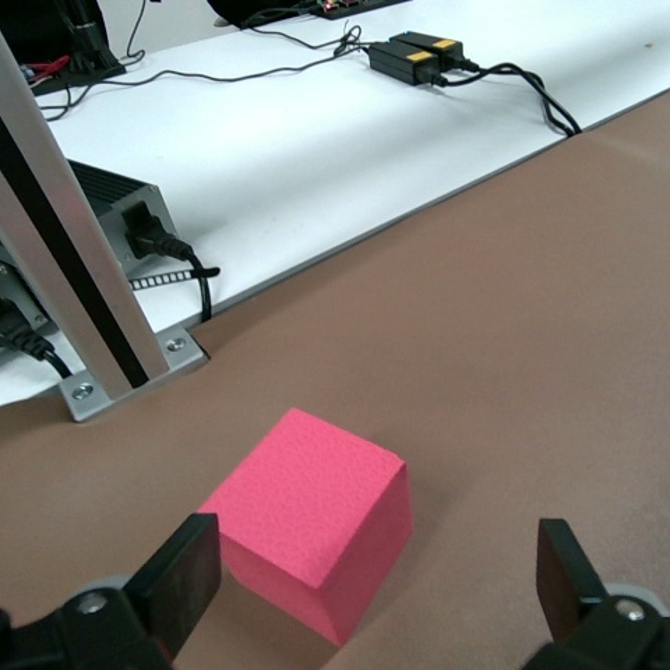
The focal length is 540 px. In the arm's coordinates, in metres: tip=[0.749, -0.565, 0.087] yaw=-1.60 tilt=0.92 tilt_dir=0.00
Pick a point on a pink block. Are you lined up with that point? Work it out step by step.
Pink block: at (314, 510)
Going straight down, the gripper lands at: (398, 647)
Gap right in the image ≈ -0.028 m
Gap up in the image ≈ 0.029 m
Image right, in the arm's axes = (cos(yaw), sin(yaw)) = (cos(-1.60), sin(-1.60)) = (-0.029, -1.000)
Image up, in the arm's axes = (-sin(yaw), cos(yaw)) = (1.000, -0.029)
Move = gap right × image right + gap up × image up = -0.028 × (-0.029, -1.000) + 0.029 × (1.000, -0.029) = (0.030, 0.027) m
Goal = tip + move = (0.749, -0.565) + (0.030, 0.027) = (0.779, -0.538) m
Length of the move = √(0.030² + 0.027²) = 0.040 m
Lined up (within 0.02 m)? 0.040 ≥ 0.02, so no
